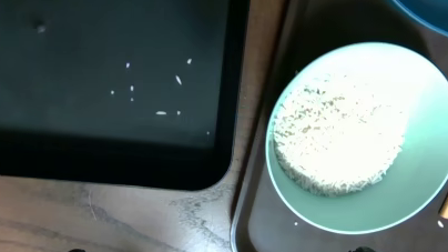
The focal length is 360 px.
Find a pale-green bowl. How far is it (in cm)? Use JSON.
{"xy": [360, 212], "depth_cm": 24.6}
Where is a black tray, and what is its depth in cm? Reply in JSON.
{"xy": [8, 27], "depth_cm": 23.7}
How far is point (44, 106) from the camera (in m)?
0.251
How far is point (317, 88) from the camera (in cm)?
24.4
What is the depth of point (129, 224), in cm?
27.9
